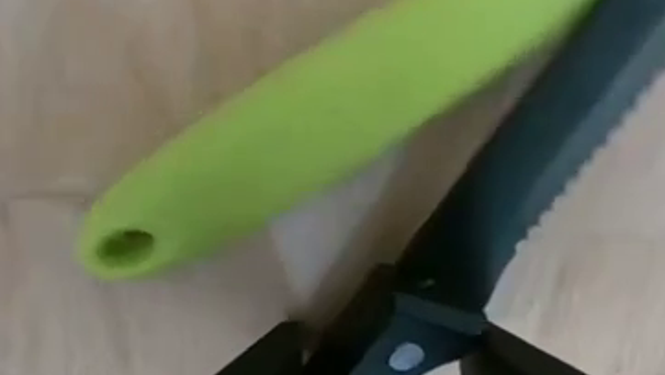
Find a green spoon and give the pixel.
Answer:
(357,92)

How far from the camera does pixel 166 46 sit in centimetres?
7.7

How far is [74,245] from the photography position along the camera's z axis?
0.09m

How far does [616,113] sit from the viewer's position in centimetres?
8.4

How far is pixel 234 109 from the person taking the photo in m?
0.08

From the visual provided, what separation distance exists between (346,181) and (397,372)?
0.03m

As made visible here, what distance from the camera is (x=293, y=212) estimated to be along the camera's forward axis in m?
0.09

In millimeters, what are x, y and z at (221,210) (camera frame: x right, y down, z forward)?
(-15, 3, 81)

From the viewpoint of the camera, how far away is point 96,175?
0.272ft

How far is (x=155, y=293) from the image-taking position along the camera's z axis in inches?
3.64

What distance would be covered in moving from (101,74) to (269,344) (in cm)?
4.5

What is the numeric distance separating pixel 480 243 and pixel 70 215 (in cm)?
6.0

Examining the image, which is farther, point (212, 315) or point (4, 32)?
point (212, 315)

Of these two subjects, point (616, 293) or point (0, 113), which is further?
point (616, 293)

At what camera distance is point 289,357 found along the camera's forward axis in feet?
0.28

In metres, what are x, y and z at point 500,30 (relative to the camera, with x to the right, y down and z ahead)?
(0.020, -0.019, 0.075)

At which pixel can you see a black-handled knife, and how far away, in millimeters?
(577, 111), 81 millimeters

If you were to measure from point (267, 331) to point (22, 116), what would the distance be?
4.9cm
